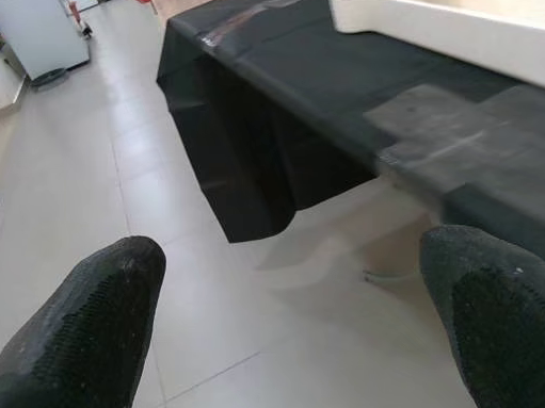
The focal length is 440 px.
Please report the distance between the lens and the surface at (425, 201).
Estimated at 0.265 metres.
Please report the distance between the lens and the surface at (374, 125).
Estimated at 0.324 metres.
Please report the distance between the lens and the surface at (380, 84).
Estimated at 0.369 metres.
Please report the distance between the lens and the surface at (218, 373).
Estimated at 0.975 metres.
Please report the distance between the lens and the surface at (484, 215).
Estimated at 0.231 metres.
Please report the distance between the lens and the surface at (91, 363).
Estimated at 0.066 metres.
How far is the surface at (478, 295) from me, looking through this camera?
The camera is 0.078 metres from the surface at (478, 295).
